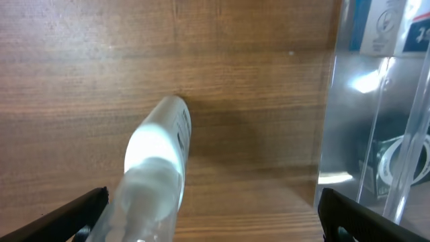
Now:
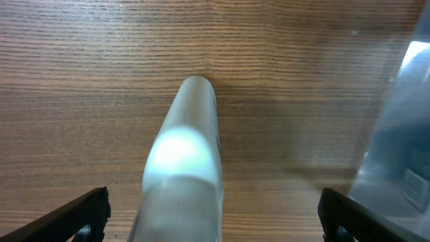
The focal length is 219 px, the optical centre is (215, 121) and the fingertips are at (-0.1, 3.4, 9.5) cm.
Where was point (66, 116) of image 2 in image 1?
[67, 137]
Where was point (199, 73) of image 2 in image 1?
[174, 94]
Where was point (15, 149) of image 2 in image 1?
[23, 169]
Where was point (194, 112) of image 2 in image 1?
[162, 116]
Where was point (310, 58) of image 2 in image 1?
[260, 75]
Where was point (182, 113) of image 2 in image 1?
[152, 117]
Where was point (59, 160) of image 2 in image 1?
[61, 176]
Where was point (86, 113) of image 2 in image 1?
[84, 133]
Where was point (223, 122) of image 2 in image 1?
[198, 132]
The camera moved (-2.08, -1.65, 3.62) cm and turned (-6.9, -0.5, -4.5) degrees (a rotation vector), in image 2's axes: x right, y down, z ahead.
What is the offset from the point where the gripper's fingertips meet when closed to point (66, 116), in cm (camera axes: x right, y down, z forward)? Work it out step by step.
Same point in image 1: (67, 137)
Lens distortion: small
With the camera's turn undone = (67, 137) rotated by (6.9, 0.5, 4.5) degrees = (70, 99)
Parallax in y = 99 - 116 = -17 px
Pixels from centre = 99 - 121 = -22 px
Depth = (focal length * move down - pixels from centre * move ahead) / parallax = (219 * (-1.65) - (-22) * 3.62) / (-17) = (-361.35 - (-79.64)) / (-17) = -281.71 / (-17) = 16.6 cm
Right of the camera ~ -11.5 cm
Down from the camera ~ -0.4 cm
From the fingertips = (right, down, depth) - fingertips = (-11.5, -0.4, 16.6) - (-0.1, 3.4, 9.5) = (-11.4, -3.8, 7.1) cm
Would the fingertips close on that exact spot? no
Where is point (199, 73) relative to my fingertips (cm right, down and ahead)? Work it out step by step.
Same point in image 1: (174, 94)
Lens distortion: small
With the camera's turn undone = (174, 94) rotated by (6.9, 0.5, 4.5) degrees = (178, 64)
Parallax in x = 178 - 199 = -21 px
Pixels from centre = 178 - 215 = -37 px
Depth = (focal length * move right - pixels from centre * move ahead) / parallax = (219 * (-2.08) - (-37) * 3.62) / (-21) = (-455.52 - (-133.94)) / (-21) = -321.58 / (-21) = 15.3 cm
Right of the camera = (x - centre x) * depth / focal length = (199 - 215) * 15.3 / 219 = -1.1 cm
Down from the camera = (y - centre y) * depth / focal length = (73 - 121) * 15.3 / 219 = -3.4 cm
From the fingertips = (right, down, depth) - fingertips = (-1.1, -3.4, 15.3) - (-0.1, 3.4, 9.5) = (-1.0, -6.8, 5.8) cm
Would the fingertips close on that exact spot? no
